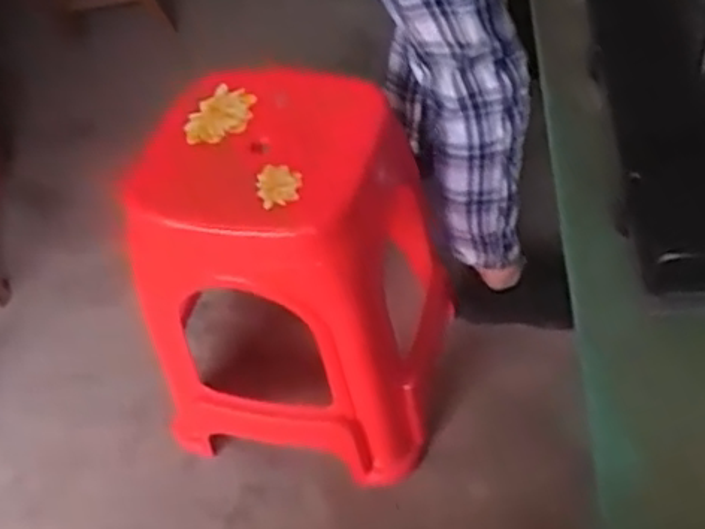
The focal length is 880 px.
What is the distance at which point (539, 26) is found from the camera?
3.278ft

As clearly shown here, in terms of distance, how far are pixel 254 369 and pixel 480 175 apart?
61.3 centimetres

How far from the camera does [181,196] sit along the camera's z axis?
1204 mm

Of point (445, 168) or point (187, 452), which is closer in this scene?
point (445, 168)

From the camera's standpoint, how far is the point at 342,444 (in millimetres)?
1265

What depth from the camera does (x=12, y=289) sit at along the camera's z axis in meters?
1.681

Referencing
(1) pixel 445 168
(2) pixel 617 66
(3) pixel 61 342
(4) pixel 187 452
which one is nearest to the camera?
(2) pixel 617 66

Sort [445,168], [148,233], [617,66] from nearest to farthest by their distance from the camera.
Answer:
[617,66]
[148,233]
[445,168]

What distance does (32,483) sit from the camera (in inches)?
53.87

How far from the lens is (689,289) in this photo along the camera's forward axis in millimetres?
659

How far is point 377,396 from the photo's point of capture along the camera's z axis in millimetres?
1232

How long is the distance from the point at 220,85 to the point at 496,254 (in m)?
0.475

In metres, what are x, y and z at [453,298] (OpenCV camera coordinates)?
(0.169, 0.056, 1.469)

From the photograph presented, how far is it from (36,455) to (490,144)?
2.841ft

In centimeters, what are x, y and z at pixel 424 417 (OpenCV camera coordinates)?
(10.9, 23.0, 131.4)

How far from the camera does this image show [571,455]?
118.7cm

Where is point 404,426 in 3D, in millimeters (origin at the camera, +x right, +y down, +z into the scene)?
(75, 236, 1275)

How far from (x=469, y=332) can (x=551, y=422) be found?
0.260 m

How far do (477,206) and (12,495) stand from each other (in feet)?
2.730

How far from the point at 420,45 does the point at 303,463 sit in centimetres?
64.4

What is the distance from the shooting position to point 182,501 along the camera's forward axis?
127.2 centimetres

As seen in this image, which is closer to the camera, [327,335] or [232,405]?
[327,335]

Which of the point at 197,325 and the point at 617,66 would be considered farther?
the point at 197,325
